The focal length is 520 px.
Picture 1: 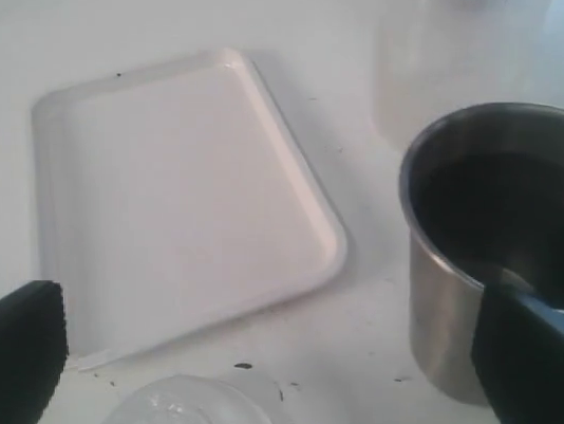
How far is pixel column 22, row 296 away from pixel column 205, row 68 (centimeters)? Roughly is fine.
34

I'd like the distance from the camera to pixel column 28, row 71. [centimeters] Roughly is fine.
43

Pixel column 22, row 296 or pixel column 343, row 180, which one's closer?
pixel column 22, row 296

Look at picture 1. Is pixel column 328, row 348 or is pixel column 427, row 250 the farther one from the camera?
pixel column 328, row 348

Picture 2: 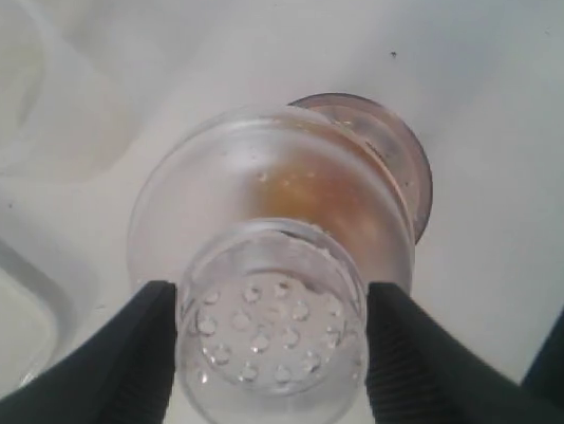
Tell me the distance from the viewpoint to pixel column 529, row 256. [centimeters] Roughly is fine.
37

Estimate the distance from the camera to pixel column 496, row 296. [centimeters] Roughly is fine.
37

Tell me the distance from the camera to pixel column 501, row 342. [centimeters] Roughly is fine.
37

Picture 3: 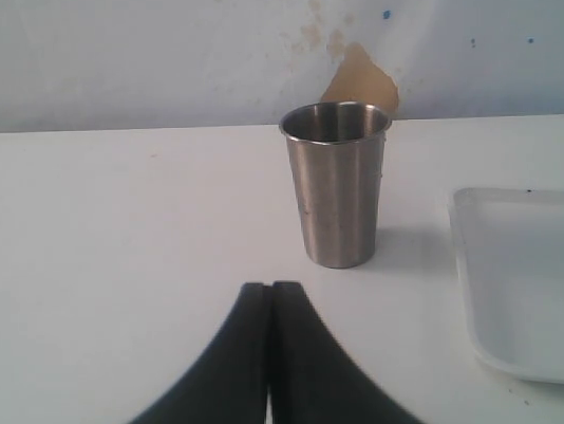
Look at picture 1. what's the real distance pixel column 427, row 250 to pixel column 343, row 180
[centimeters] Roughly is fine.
17

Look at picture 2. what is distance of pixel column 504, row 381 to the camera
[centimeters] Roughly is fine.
8

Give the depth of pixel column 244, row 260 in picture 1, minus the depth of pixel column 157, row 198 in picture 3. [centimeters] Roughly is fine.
-26

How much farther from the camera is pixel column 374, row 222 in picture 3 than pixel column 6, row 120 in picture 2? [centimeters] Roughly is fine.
6

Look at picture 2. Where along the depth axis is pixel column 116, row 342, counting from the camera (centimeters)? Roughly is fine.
9

